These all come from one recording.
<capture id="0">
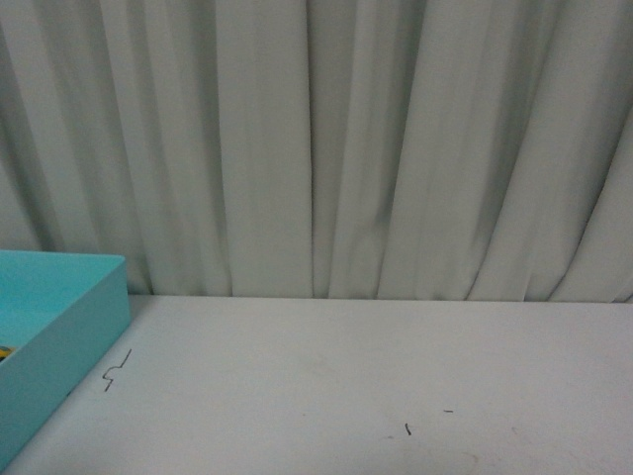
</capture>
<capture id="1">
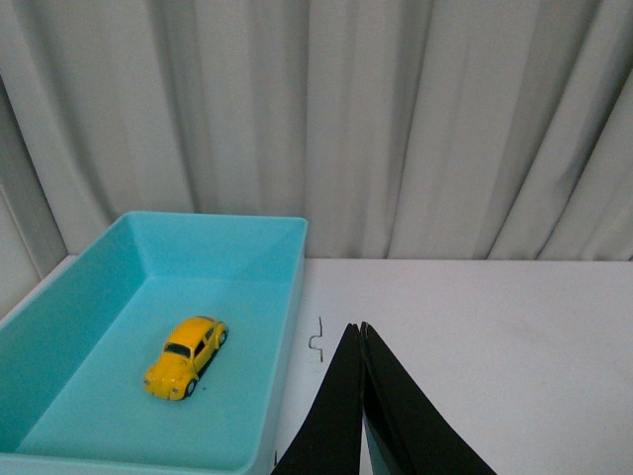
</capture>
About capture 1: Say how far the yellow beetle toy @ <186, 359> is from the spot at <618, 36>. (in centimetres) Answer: About 55.7cm.
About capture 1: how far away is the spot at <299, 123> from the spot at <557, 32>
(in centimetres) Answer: About 30.2cm.
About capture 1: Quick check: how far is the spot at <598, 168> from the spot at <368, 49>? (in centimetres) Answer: About 32.8cm.
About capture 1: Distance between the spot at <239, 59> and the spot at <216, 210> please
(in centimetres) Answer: About 20.5cm.
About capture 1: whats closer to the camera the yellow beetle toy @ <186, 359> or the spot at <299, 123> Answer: The yellow beetle toy @ <186, 359>.
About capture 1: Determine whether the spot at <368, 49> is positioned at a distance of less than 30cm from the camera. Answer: Nope.
